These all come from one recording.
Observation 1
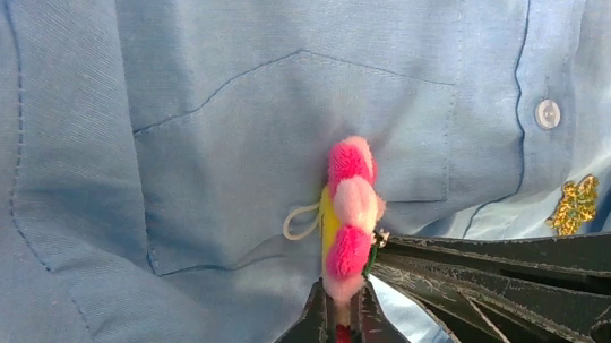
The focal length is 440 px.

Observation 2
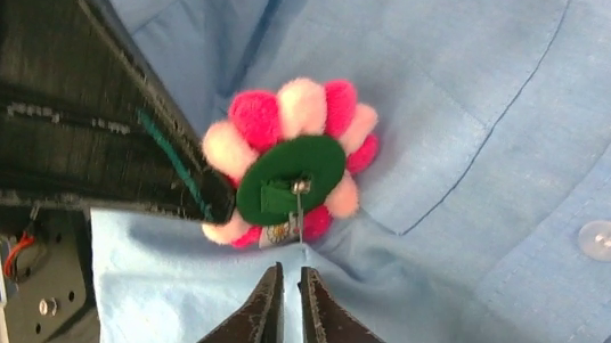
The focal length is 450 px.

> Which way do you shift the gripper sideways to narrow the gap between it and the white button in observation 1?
Right.
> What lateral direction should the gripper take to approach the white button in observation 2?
Right.
